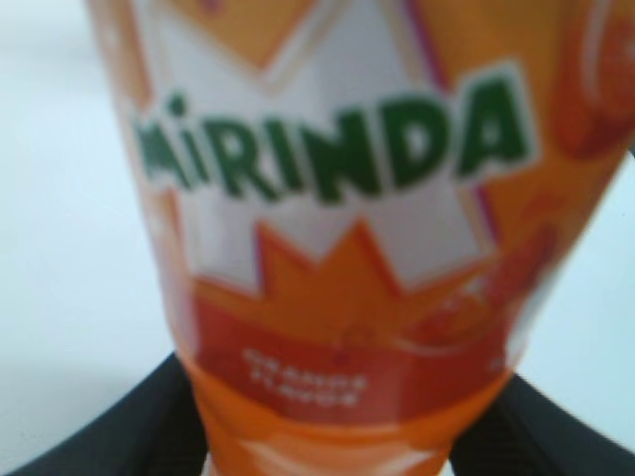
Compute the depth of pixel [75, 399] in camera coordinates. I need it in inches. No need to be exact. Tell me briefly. The depth is 6 in.
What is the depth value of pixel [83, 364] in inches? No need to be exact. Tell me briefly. Around 7 in.
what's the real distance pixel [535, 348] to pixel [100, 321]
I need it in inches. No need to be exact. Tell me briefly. I get 6 in.
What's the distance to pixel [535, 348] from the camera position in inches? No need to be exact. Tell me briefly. 7 in or so.
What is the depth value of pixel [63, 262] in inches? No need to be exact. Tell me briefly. Its depth is about 8 in.
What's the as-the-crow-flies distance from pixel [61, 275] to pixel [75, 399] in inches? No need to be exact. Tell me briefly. 2 in or so.
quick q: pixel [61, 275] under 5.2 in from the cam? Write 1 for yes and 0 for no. 0
